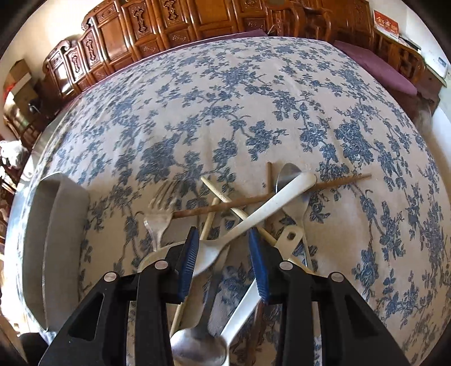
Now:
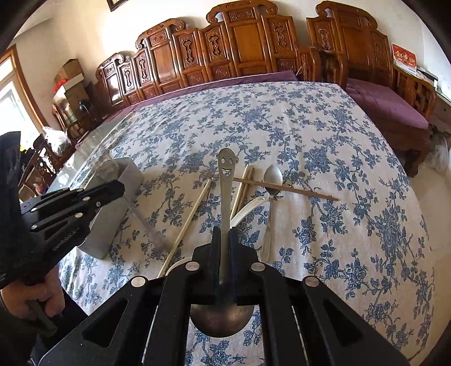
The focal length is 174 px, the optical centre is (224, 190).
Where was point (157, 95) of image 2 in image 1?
[108, 75]
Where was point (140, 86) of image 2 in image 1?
[89, 70]
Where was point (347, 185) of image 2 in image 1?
[396, 181]
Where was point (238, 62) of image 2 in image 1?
[198, 24]
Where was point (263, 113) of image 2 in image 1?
[251, 71]
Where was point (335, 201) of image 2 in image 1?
[391, 209]
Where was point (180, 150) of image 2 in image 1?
[134, 141]
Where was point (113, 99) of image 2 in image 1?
[63, 90]
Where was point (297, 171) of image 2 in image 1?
[338, 164]
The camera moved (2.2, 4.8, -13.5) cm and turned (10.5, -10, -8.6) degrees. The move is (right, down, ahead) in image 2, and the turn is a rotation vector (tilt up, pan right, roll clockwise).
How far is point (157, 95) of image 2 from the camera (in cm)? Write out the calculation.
In image 1: (108, 75)
Lens distortion: too large to triangulate
Depth ≈ 133.7 cm
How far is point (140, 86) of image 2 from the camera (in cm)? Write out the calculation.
In image 1: (89, 70)
Lens distortion: too large to triangulate
Depth ≈ 131.0 cm
